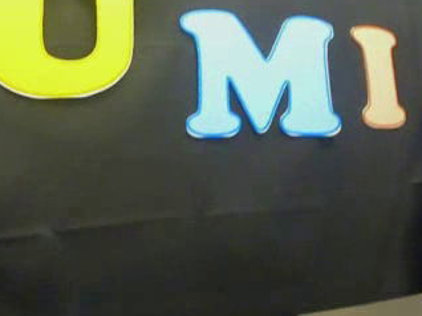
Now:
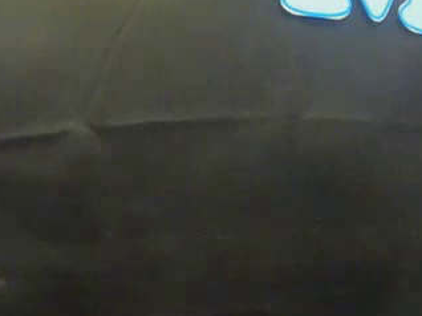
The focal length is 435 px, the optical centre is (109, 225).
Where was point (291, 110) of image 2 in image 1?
[196, 209]
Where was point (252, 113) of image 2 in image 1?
[167, 213]
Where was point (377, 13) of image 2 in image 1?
[262, 126]
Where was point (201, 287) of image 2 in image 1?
out of view
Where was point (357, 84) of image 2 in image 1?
[247, 183]
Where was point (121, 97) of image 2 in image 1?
[74, 208]
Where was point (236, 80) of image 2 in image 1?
[154, 191]
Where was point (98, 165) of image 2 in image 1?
[60, 255]
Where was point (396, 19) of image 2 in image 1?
[277, 128]
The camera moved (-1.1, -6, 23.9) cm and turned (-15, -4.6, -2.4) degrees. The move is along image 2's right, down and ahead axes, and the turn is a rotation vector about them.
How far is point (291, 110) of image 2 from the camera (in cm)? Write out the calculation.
In image 1: (196, 209)
Lens distortion: too large to triangulate
Estimated depth ≈ 54.4 cm
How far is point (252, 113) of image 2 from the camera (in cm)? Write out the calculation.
In image 1: (167, 213)
Lens distortion: too large to triangulate
Estimated depth ≈ 54.0 cm
